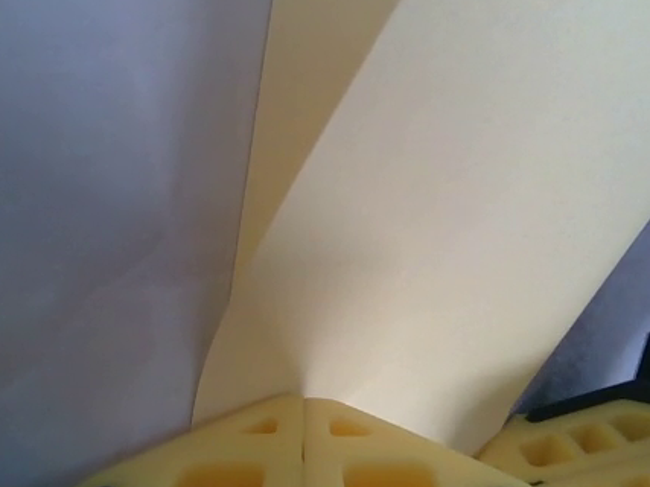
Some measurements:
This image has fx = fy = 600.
- Please verify whether the lens is less than 6 inches from the surface at (229, 411).
- Yep.
- What distance separates the surface at (189, 221) from the camera?
- It's roughly 2.9 inches from the lens.
- Find the distance between the surface at (398, 113) and the camera.
- The depth is 3.1 inches.
- What depth would a depth sensor at the camera report for the surface at (133, 359)?
- Its depth is about 2.9 inches.
- need distance the surface at (229, 411) to the surface at (305, 432)
- The distance is about 0.5 inches.
- At what distance from the camera does the surface at (305, 432) appear?
- About 3.1 inches from the camera.
